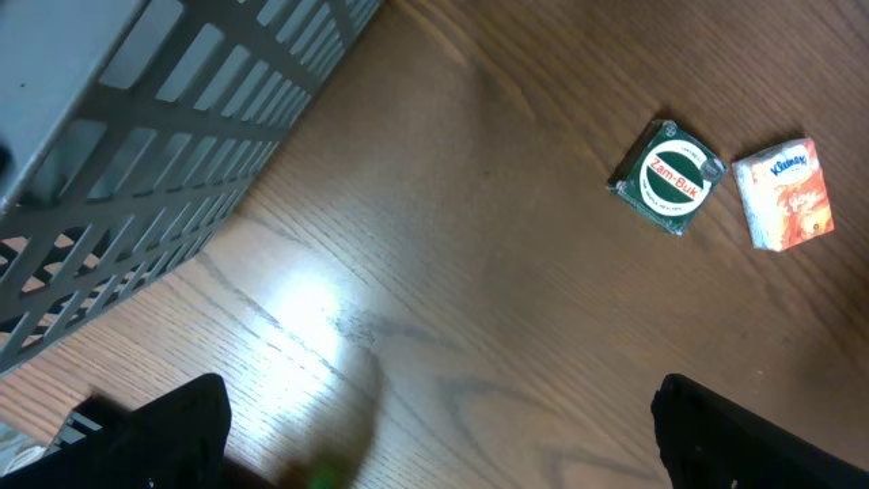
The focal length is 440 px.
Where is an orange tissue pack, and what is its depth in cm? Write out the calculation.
Position in the image: (780, 177)
Edges: (771, 148), (798, 243)
Span in the image = √((798 − 771)² + (243 − 148)²) = 99 px
Physical span ≈ 7.6 cm
Distance = focal length × physical span ÷ span in the image = 440 × 7.6 ÷ 99 = 33.8 cm
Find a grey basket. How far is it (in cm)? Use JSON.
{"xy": [155, 102], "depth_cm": 13.0}
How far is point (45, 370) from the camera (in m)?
0.352
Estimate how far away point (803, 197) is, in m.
0.325
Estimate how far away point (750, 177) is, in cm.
33.1
